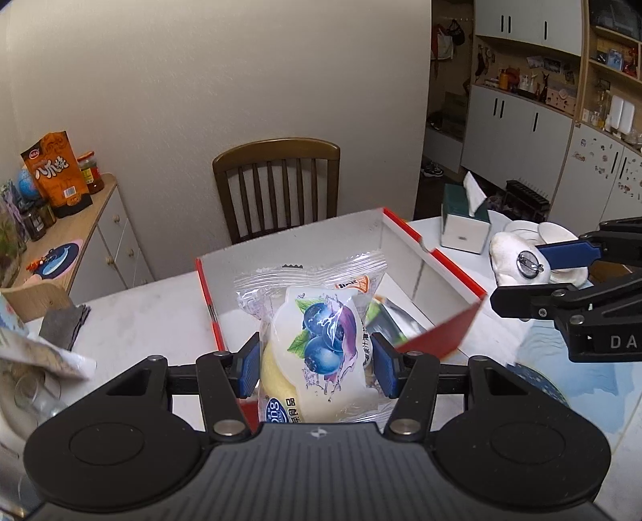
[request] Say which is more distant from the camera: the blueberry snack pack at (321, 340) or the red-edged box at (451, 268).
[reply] The red-edged box.
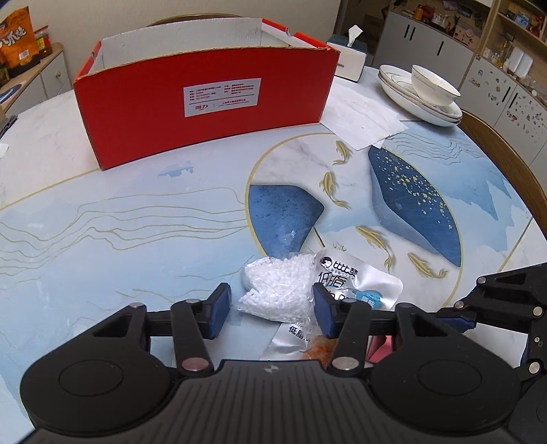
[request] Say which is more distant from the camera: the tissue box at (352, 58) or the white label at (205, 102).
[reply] The tissue box.
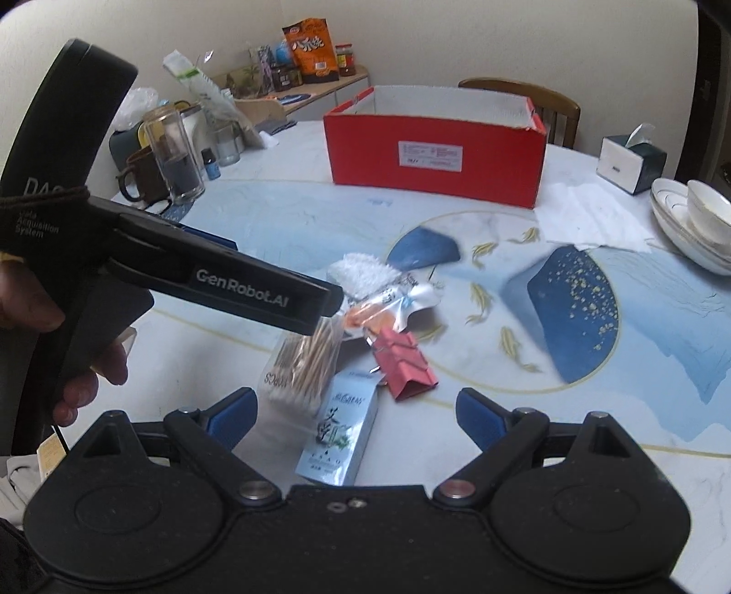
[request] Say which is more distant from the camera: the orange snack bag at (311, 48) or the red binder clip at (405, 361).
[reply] The orange snack bag.
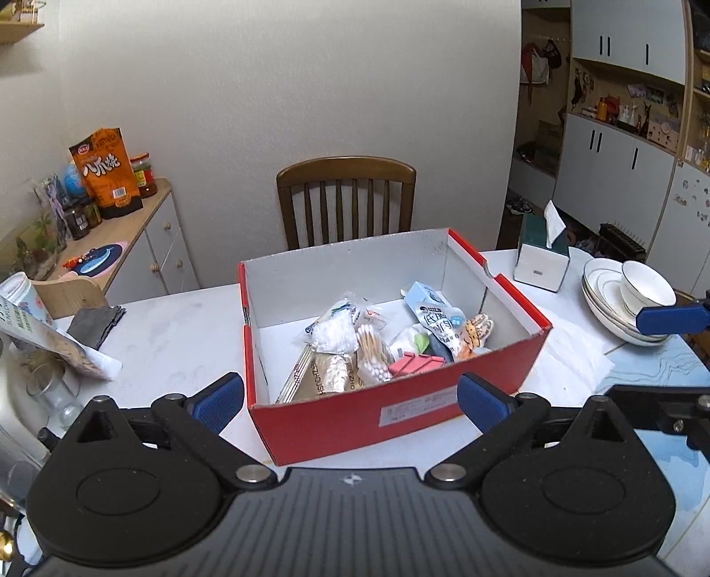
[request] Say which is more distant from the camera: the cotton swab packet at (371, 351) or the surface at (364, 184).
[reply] The surface at (364, 184).
